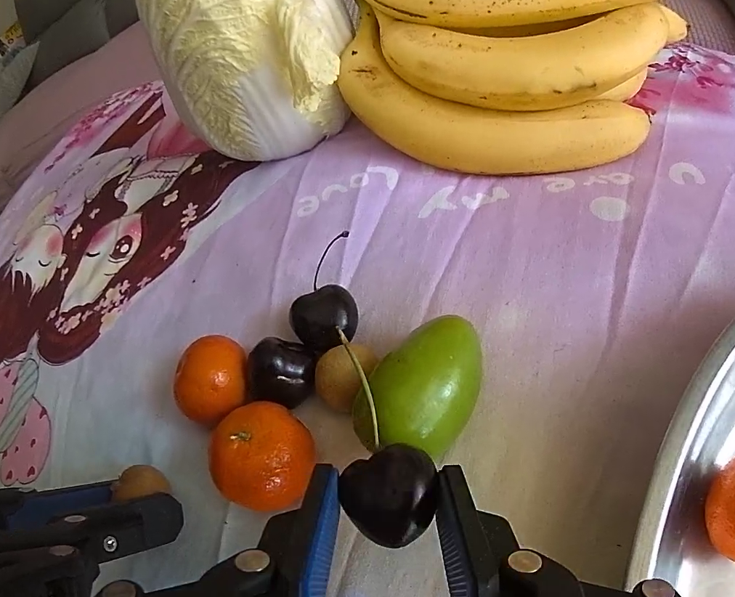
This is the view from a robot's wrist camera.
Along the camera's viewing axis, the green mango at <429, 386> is 13.7 cm out.
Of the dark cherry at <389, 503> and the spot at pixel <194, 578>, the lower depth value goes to the dark cherry at <389, 503>.
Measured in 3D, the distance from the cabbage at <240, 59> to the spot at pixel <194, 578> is 23.4 cm.
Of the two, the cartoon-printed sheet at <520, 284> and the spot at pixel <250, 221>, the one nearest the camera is the cartoon-printed sheet at <520, 284>.
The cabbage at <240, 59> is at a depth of 19.0 cm.
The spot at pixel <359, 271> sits 20.5 cm from the camera.
